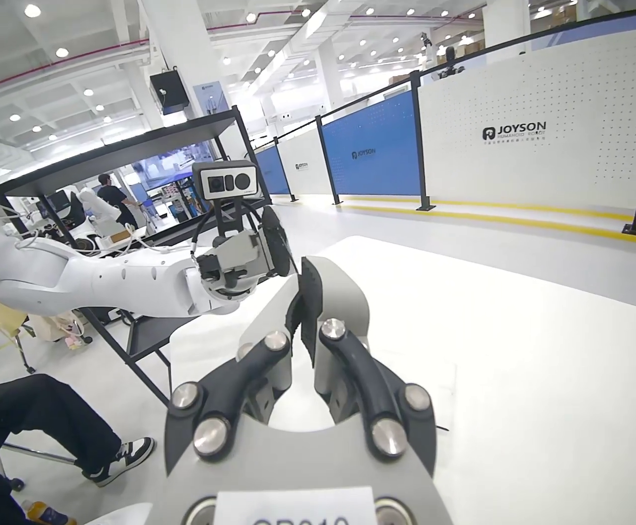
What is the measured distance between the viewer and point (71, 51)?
9.476 ft

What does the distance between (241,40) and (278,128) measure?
151.5 cm

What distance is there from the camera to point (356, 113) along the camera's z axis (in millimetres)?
1843

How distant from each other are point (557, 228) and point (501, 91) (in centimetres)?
79.3

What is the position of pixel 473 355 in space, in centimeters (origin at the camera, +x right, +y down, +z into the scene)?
(21.1, 12.5, 29.8)

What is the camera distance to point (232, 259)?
0.186 metres

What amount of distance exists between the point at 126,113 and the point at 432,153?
5127 millimetres

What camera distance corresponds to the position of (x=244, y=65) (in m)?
4.484

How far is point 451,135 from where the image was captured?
1.421 meters

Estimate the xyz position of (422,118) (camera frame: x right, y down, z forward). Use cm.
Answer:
(74.3, -90.8, 151.4)

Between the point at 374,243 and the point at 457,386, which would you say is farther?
the point at 374,243

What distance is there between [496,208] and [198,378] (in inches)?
69.88

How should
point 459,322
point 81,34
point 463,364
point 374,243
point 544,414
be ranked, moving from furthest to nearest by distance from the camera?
point 81,34
point 374,243
point 459,322
point 463,364
point 544,414

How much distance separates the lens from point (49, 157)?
3.905m

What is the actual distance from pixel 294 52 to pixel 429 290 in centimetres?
568.8

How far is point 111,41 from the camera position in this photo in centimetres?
302.8

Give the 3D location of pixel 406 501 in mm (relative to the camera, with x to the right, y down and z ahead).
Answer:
(20, 50, 46)

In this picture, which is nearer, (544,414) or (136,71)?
(544,414)

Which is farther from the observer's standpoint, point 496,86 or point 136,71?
point 136,71

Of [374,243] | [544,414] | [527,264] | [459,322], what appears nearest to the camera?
[544,414]

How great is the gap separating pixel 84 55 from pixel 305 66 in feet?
11.828

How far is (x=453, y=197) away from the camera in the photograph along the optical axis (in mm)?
1587

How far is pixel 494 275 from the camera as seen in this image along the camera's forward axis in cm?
40.3
